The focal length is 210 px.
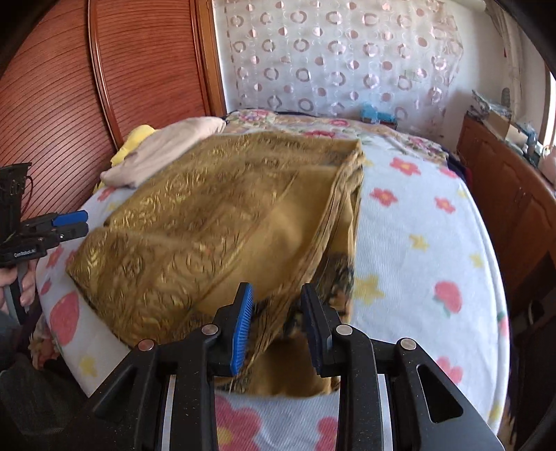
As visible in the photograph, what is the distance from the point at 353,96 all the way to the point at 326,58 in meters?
0.428

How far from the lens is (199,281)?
141 mm

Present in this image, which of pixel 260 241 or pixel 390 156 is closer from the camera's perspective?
pixel 260 241

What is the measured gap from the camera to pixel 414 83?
1.162 m

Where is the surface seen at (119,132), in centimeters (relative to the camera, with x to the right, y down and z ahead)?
(-73.6, -49.1, 70.5)

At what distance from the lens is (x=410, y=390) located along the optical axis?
0.043 meters

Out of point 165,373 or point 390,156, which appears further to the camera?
point 390,156

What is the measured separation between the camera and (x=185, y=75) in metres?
0.904

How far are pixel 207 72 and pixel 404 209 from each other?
1.456 metres

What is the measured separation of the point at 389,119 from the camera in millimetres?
1420

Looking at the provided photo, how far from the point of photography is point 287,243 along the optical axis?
0.162m

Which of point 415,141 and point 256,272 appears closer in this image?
point 256,272

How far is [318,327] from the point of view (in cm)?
7.8

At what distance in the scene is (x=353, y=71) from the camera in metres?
1.347

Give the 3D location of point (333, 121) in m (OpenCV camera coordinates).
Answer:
(0.341, -0.709, 1.142)

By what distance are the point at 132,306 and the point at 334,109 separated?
2075mm

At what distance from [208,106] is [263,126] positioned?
18.14 inches
